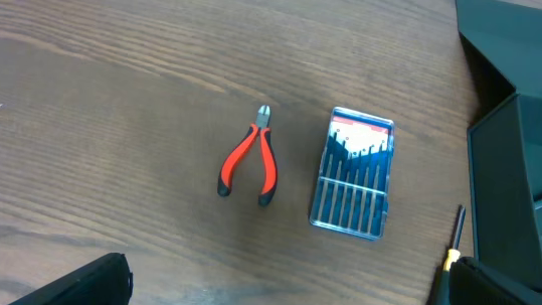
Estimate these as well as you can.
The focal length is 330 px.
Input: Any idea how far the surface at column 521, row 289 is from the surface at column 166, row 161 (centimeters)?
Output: ~31 cm
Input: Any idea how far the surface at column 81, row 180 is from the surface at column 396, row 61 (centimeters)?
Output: ~38 cm
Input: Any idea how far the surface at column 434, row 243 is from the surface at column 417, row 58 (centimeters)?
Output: ~23 cm
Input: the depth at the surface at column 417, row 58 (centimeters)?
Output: ~41 cm
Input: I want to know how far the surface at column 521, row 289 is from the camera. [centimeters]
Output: ~7 cm
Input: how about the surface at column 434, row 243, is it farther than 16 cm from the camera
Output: yes
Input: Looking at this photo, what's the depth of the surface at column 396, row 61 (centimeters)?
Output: ~40 cm
